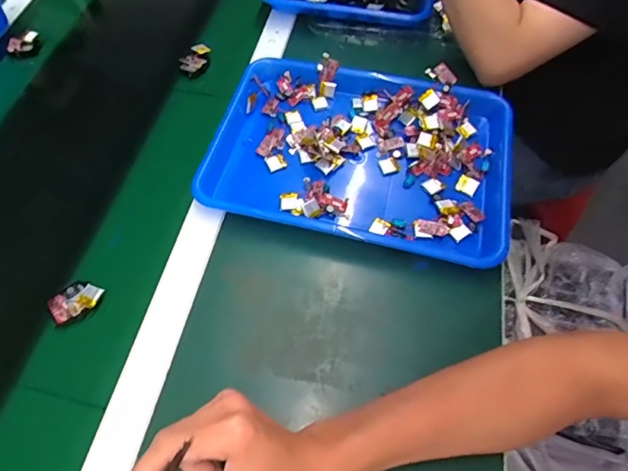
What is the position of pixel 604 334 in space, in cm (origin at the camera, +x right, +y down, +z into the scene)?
(22.8, 7.9, 38.5)

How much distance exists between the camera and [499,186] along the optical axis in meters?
0.535

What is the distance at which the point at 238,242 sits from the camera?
0.487m

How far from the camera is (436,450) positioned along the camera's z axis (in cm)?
36.7

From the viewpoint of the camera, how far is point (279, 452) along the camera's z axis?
317mm

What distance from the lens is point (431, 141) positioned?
54.5 centimetres

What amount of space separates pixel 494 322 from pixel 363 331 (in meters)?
0.131

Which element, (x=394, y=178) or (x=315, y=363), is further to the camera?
(x=394, y=178)

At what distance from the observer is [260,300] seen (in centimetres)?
45.8

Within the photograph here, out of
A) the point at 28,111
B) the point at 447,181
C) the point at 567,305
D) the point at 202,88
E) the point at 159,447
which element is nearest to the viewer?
the point at 159,447

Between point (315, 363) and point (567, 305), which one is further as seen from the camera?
point (567, 305)

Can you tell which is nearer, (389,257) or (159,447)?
(159,447)

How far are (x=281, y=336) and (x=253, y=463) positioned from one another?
0.149 m

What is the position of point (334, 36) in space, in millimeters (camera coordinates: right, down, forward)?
(28, -290, 678)

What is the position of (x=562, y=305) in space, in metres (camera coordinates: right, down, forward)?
(0.381, 0.108, 0.745)

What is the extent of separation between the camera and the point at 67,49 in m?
1.184

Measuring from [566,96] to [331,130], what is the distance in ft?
1.180

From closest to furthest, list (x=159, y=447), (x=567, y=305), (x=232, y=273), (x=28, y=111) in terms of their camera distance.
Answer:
(x=159, y=447) → (x=232, y=273) → (x=567, y=305) → (x=28, y=111)

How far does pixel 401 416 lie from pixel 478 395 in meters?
0.061

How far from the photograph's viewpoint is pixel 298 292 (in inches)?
18.38

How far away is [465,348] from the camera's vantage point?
0.457 meters

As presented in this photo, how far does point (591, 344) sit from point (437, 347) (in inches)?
4.97
